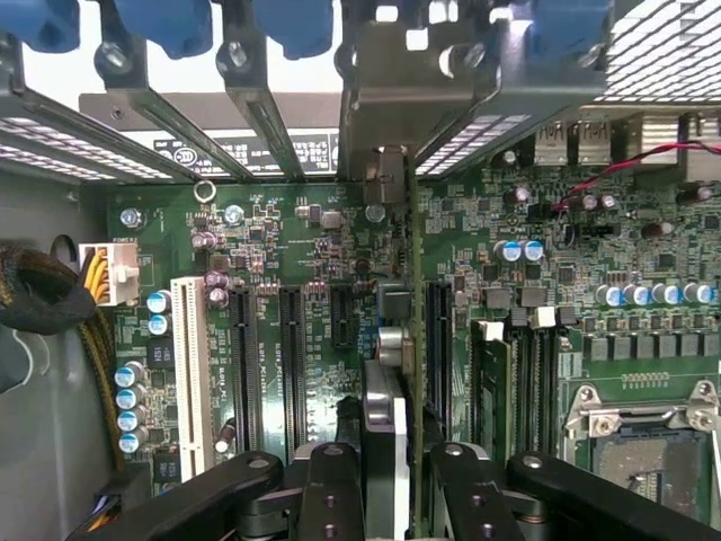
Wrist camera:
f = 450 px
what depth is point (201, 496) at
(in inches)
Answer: 3.4 in, roughly.
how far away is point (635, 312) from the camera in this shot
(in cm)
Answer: Approximately 19.5 cm.
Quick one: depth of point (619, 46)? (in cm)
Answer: 10.7 cm or so.
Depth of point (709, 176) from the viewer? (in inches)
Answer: About 6.5 in from the camera.
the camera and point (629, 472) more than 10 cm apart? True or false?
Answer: true
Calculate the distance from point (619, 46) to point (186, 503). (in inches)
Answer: Approximately 5.5 in.
